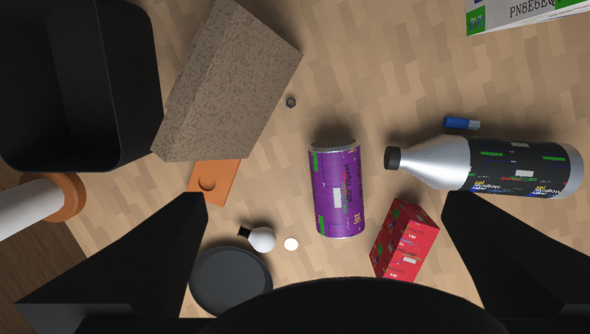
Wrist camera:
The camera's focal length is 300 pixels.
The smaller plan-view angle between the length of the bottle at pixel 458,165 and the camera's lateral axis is 4 deg.
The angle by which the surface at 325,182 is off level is 26 deg.
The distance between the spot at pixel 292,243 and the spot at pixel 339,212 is 122 mm.
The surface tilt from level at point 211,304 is 38 deg.
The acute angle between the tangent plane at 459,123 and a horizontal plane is 1 deg.
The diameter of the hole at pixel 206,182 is 26 mm.
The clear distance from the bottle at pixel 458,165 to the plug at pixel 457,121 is 12 mm.
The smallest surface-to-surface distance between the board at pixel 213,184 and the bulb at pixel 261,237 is 37 mm.
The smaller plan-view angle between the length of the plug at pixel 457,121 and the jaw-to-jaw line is 7 deg.
